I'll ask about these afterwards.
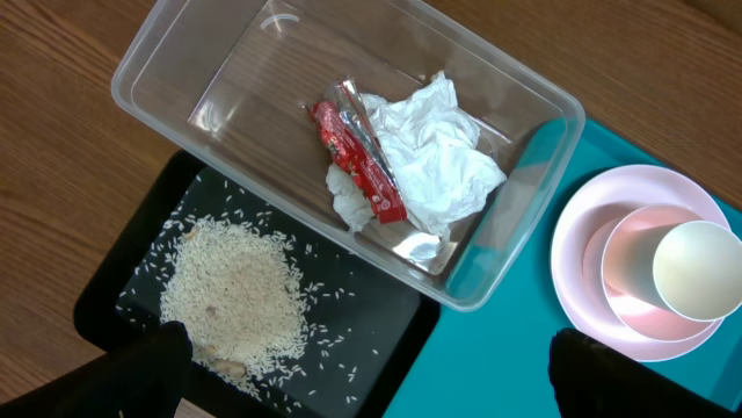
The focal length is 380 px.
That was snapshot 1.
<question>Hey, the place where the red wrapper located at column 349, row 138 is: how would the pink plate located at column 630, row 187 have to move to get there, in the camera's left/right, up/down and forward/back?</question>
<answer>27.7 cm left, 3.9 cm up, 4.8 cm back</answer>
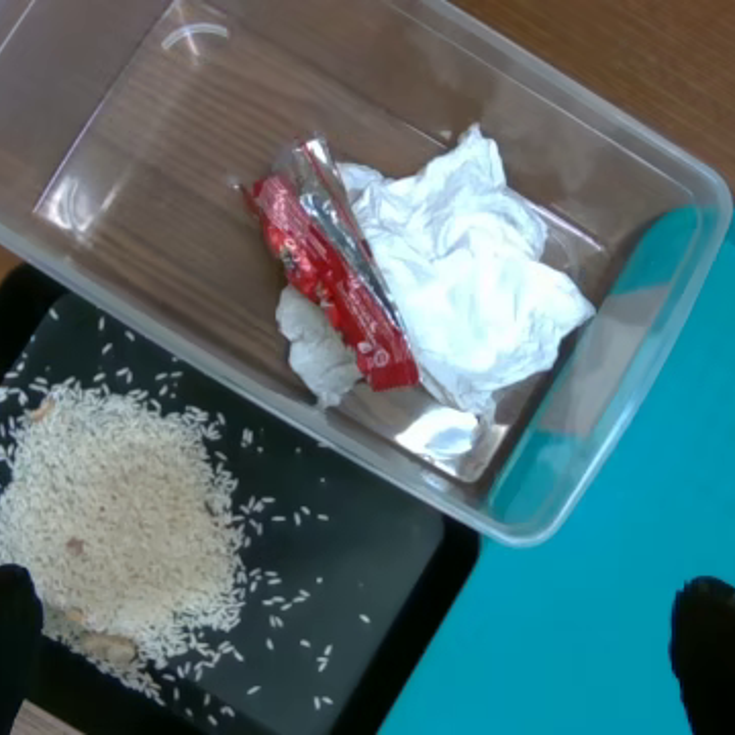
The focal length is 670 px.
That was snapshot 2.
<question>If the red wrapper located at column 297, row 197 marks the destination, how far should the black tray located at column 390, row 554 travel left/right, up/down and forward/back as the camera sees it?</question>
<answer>4.8 cm left, 18.5 cm up, 4.0 cm back</answer>
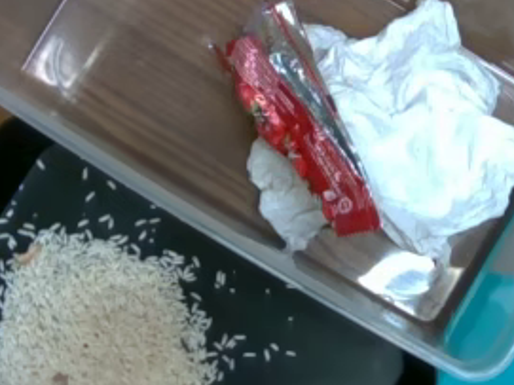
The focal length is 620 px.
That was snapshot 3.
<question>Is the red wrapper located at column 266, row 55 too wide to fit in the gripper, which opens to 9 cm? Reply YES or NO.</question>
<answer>NO</answer>
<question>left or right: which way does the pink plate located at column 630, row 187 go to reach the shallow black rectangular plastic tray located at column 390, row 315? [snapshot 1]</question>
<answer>left</answer>
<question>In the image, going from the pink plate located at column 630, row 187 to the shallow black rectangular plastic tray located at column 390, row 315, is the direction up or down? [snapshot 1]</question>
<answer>down</answer>
